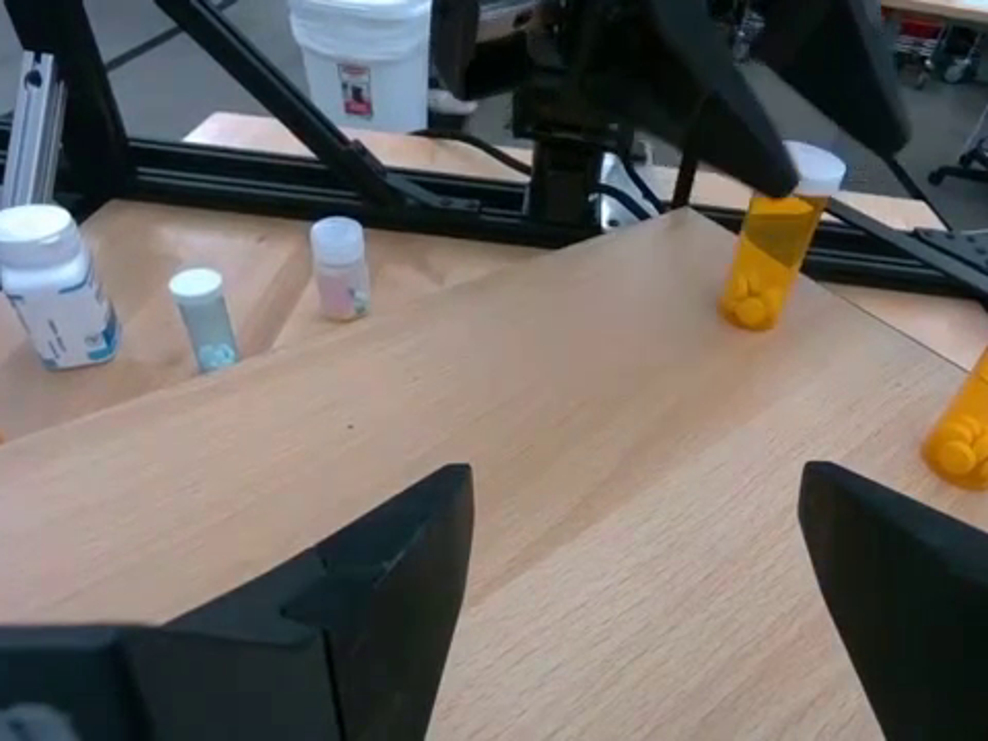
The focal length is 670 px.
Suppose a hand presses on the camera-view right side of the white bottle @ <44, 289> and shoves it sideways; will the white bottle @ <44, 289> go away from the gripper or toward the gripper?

away from the gripper

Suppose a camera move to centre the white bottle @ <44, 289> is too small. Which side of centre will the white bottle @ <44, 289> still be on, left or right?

left

